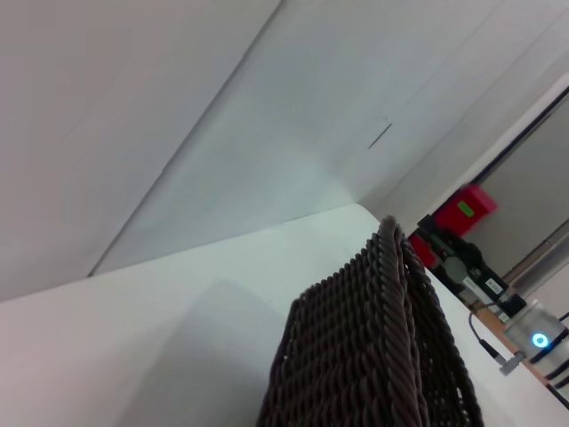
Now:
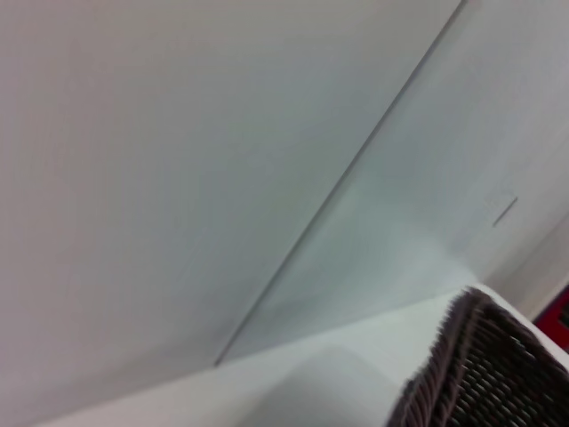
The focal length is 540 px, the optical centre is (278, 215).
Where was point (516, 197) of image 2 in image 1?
[392, 122]
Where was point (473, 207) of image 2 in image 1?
[350, 131]
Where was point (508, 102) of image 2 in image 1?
[383, 33]
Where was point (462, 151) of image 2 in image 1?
[338, 78]
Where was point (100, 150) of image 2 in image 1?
out of view
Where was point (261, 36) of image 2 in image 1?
out of view
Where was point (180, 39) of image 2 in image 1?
out of view
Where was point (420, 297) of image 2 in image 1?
[300, 213]
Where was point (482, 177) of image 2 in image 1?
[358, 103]
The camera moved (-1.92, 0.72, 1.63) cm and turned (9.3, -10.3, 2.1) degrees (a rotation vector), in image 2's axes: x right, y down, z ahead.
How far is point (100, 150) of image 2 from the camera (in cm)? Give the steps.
In image 1: out of view, so can't triangulate
Depth by eye ≈ 21.3 cm
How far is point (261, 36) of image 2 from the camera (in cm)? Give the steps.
In image 1: out of view, so can't triangulate
Depth by eye ≈ 22.9 cm
